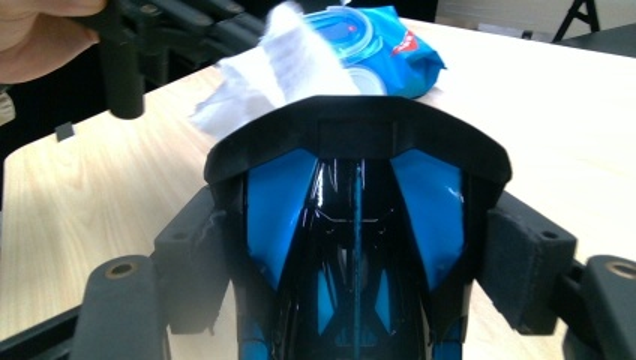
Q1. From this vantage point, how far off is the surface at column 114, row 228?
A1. About 28.3 centimeters.

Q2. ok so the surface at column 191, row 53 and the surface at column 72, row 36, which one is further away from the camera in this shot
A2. The surface at column 72, row 36.

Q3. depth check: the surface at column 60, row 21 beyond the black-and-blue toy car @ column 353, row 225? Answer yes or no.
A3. Yes.

